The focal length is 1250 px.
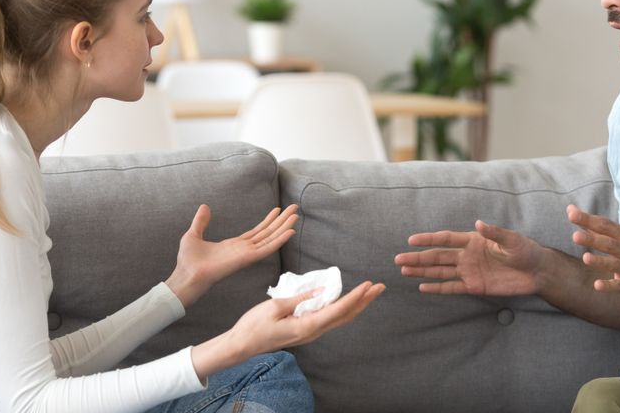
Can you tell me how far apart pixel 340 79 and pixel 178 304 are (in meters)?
2.09

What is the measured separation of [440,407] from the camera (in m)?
2.12

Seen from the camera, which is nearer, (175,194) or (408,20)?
(175,194)

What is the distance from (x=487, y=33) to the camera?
5.92m

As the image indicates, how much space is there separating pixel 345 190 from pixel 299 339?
623 millimetres

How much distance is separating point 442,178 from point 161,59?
12.7ft

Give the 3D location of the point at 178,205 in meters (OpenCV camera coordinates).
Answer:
(-0.21, 0.00, 2.02)

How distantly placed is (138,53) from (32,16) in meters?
0.15

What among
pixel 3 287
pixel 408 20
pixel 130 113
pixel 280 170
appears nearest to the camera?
pixel 3 287

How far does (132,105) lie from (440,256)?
183 cm

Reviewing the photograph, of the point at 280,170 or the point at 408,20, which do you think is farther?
the point at 408,20

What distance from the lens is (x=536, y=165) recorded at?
2237 millimetres

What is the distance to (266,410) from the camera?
186cm

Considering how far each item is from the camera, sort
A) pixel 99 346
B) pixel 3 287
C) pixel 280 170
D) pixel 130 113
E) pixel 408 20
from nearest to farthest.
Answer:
pixel 3 287 → pixel 99 346 → pixel 280 170 → pixel 130 113 → pixel 408 20

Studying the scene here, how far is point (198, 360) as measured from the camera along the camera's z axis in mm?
1545

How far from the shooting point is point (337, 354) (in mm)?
2090

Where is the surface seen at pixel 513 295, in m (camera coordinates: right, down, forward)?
(0.33, 0.15, 2.03)

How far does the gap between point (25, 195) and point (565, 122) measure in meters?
5.46

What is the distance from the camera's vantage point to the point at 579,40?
6626 millimetres

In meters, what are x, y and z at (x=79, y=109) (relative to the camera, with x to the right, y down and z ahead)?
(-0.31, -0.13, 1.73)

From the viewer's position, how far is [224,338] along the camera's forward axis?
1.54m

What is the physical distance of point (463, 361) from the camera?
2.13 metres

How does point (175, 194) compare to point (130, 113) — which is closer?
point (175, 194)
